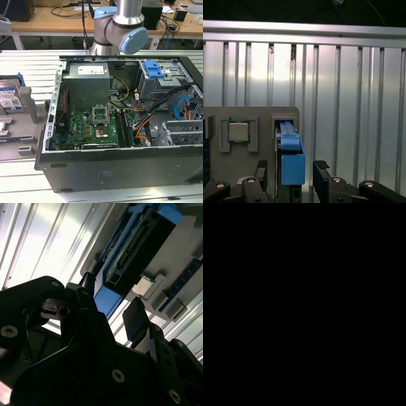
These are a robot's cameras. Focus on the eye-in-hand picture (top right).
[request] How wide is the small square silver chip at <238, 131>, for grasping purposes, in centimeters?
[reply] 3.3 centimeters
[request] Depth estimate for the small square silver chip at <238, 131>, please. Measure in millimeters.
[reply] 286 millimeters
